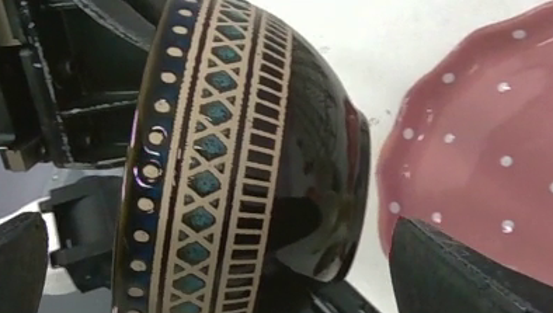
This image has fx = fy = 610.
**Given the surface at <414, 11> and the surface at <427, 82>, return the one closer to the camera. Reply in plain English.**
The surface at <427, 82> is the nearer one.

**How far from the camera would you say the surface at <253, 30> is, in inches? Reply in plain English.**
Somewhere near 6.1 inches.

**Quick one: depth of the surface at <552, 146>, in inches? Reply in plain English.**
Roughly 13.4 inches from the viewpoint.

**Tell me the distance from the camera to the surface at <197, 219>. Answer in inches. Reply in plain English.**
It's roughly 5.4 inches from the lens.

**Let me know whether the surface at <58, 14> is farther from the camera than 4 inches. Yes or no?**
yes

